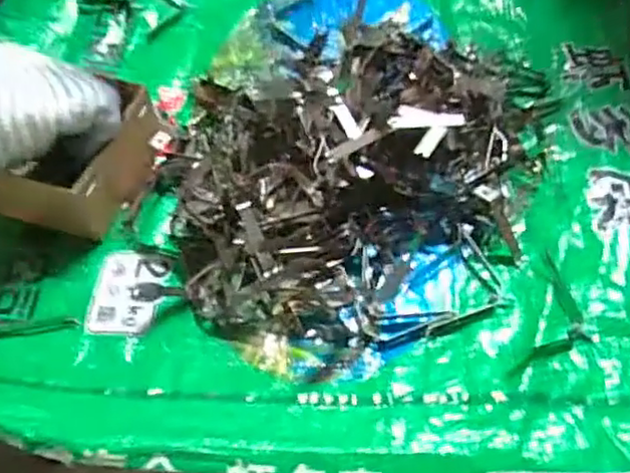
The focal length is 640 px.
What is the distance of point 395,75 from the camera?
1.494ft

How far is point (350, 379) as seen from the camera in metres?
0.366

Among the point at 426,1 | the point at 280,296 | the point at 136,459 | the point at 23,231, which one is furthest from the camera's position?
the point at 426,1

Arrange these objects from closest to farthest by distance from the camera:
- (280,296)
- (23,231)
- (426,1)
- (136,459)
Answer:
(136,459) < (280,296) < (23,231) < (426,1)

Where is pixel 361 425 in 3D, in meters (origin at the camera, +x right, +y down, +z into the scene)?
(0.026, 0.102, 0.344)

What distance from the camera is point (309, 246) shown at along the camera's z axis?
405 millimetres

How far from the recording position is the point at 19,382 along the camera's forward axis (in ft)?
1.202

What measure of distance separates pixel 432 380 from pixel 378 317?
5.1cm

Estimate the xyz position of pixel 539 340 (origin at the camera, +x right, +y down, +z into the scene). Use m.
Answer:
(0.131, 0.061, 0.363)

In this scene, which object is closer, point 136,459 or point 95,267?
point 136,459

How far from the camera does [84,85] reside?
0.397 metres

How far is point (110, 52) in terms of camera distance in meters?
0.532

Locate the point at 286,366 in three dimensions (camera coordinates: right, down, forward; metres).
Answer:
(-0.016, 0.076, 0.376)

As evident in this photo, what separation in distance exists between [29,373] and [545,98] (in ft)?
1.290

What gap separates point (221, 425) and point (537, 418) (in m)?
0.171

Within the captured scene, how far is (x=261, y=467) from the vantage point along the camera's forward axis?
33.0 centimetres

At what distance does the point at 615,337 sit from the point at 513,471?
0.345ft

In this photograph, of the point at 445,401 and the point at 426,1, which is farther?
the point at 426,1

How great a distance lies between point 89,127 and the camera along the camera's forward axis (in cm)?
39.5

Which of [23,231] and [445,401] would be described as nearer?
[445,401]

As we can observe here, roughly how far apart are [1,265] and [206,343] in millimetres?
145

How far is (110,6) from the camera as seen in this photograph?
0.560 meters

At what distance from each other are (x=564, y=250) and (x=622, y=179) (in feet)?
0.237
